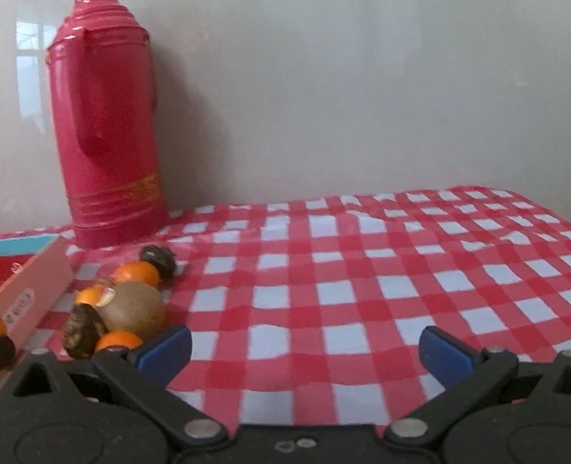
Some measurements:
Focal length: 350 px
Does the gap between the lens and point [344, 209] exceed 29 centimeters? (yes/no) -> yes
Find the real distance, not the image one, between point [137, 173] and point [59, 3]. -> approx 40.0 centimeters
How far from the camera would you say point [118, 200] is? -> 41.6 centimeters, roughly.
